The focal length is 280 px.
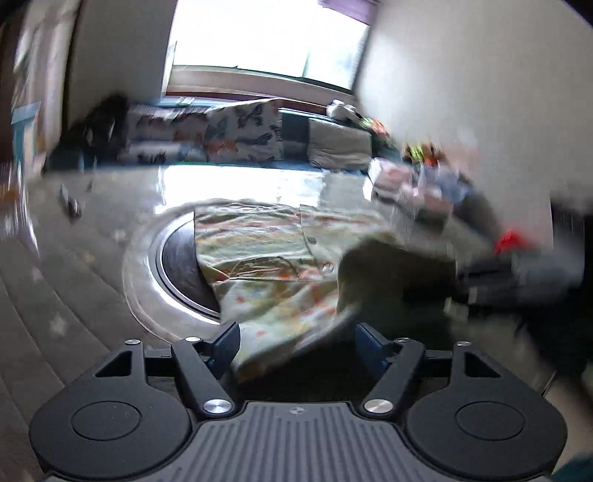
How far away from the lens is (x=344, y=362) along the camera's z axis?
23.3cm

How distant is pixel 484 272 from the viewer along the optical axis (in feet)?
0.723

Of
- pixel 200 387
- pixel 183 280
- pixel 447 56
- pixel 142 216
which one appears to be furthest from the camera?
pixel 447 56

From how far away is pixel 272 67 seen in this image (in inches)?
91.98

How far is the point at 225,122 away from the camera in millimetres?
1683

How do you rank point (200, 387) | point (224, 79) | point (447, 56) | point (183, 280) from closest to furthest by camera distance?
point (200, 387), point (183, 280), point (447, 56), point (224, 79)

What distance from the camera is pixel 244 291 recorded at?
0.262 metres

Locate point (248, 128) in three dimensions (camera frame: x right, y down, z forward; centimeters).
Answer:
(-34.8, -94.2, 176.5)

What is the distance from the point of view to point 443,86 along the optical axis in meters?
1.727

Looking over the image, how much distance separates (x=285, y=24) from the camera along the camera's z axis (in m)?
2.052

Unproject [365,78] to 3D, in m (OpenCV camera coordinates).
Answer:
(0.768, -2.087, 2.571)

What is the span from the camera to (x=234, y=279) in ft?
0.894

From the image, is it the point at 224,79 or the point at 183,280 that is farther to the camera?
the point at 224,79

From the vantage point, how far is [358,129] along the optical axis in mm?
2167

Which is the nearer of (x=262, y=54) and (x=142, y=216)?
(x=142, y=216)

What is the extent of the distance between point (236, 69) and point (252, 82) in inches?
9.51

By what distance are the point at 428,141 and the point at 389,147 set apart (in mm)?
389

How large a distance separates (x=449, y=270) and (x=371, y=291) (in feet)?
0.260

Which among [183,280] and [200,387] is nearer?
[200,387]

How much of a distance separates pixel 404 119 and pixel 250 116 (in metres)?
1.463

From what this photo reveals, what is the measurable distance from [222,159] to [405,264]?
171.4 cm

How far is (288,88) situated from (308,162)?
108.3cm

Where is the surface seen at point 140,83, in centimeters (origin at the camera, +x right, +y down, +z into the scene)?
(-112.5, -127.1, 142.0)
